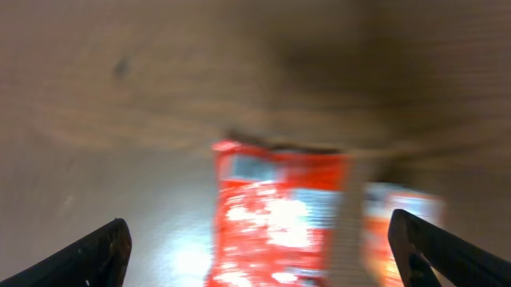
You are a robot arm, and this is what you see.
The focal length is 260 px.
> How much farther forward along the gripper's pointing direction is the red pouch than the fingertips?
10.0 centimeters
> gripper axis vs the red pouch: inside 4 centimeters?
no
